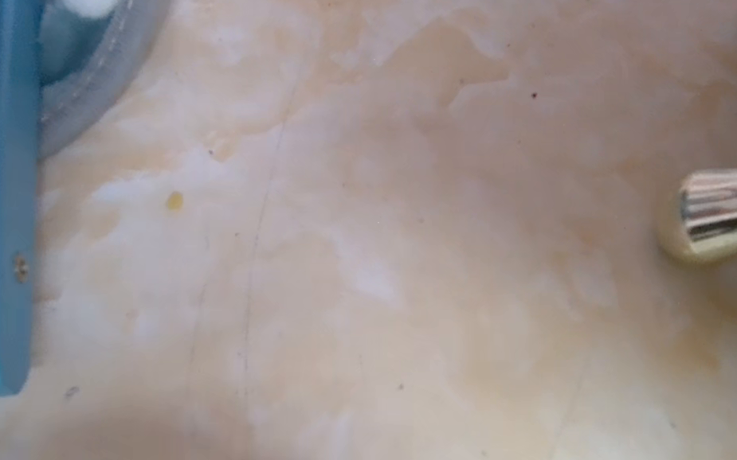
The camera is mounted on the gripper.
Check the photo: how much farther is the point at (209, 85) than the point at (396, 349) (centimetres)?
2.4 centimetres.
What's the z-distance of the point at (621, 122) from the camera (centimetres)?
19.6 centimetres.
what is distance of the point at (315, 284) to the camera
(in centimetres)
14.1 centimetres.
